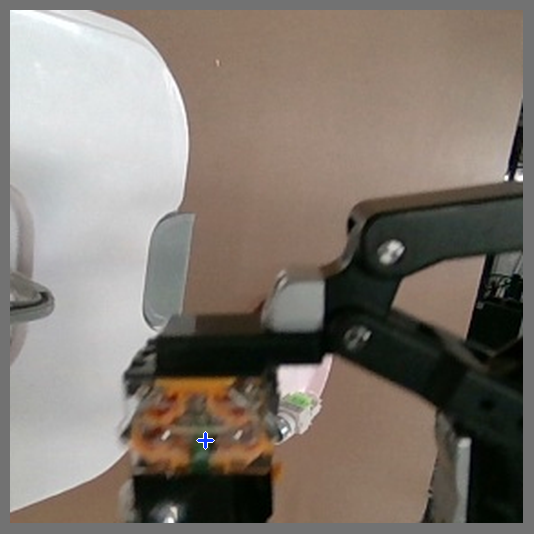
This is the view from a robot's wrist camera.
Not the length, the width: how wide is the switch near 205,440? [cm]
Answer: 2.2 centimetres
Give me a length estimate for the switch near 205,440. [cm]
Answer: 3.6 centimetres
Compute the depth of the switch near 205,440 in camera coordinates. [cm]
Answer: 16.8 centimetres
